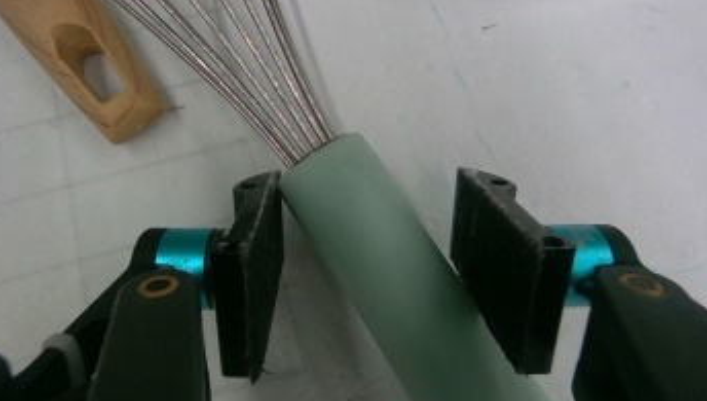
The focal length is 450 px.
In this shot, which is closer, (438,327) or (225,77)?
(438,327)

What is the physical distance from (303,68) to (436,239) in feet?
0.187

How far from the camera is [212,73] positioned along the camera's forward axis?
11.7 centimetres

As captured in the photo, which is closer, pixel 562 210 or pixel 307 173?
pixel 307 173

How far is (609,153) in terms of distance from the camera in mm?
121

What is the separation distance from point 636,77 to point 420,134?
0.063 metres

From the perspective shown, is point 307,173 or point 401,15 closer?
point 307,173

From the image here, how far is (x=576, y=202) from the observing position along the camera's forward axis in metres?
0.118

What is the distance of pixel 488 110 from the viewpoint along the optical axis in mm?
121

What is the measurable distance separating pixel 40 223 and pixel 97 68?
0.136 ft

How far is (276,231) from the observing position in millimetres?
87

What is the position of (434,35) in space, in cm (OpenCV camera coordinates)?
(2.2, -4.6, 12.4)

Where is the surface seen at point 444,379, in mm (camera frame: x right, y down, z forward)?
(15, 31, 78)

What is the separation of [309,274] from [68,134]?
0.073 meters

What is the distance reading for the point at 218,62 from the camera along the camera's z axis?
118mm

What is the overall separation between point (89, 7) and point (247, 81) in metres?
0.042

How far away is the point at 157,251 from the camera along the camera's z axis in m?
0.073

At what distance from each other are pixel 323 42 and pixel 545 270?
8.5 cm

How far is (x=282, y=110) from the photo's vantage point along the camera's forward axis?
0.382 ft

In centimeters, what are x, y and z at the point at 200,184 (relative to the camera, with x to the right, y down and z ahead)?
(-3.9, -0.4, 11.1)

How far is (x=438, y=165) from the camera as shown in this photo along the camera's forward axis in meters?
0.117
